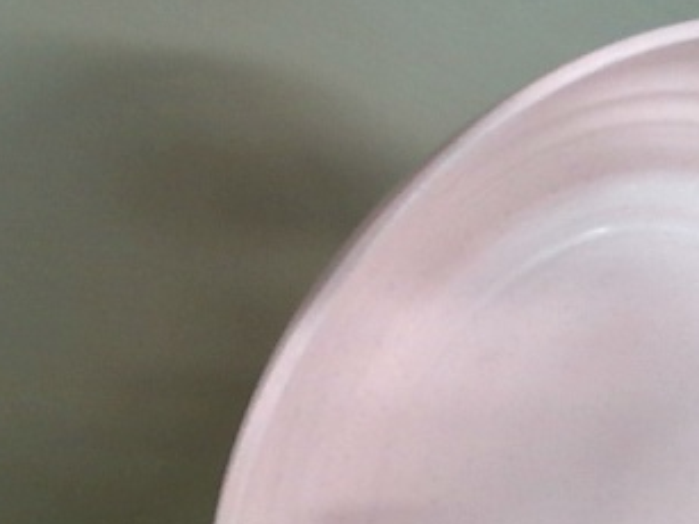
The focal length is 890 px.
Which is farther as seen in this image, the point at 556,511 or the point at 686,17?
the point at 686,17

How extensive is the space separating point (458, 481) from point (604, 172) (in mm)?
73

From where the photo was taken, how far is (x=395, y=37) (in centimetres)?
31.9

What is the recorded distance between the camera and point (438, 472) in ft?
0.63

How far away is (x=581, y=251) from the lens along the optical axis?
0.617 ft

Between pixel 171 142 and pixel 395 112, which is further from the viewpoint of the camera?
pixel 395 112

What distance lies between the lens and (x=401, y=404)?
185mm

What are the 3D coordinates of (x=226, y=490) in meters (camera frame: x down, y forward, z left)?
(0.041, 0.154, 0.022)

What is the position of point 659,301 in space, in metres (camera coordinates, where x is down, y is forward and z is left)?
(0.009, 0.199, -0.067)

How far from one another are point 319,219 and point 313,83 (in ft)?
0.16

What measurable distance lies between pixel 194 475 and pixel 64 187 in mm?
121

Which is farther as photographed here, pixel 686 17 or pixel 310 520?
pixel 686 17

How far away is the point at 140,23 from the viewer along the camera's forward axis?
29.3 centimetres

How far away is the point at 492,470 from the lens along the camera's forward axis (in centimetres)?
19.7

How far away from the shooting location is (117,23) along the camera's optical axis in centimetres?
29.1

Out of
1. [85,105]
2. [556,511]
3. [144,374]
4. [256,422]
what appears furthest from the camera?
[144,374]

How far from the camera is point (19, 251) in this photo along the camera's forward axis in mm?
299

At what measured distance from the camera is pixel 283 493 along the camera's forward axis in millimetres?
176

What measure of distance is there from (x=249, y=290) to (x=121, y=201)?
57mm

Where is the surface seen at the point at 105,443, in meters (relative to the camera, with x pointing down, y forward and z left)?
(0.068, 0.324, 0.092)

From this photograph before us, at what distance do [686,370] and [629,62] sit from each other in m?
0.08

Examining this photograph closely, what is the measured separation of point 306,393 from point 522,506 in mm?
64

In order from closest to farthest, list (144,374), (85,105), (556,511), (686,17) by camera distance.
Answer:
(556,511) < (85,105) < (144,374) < (686,17)
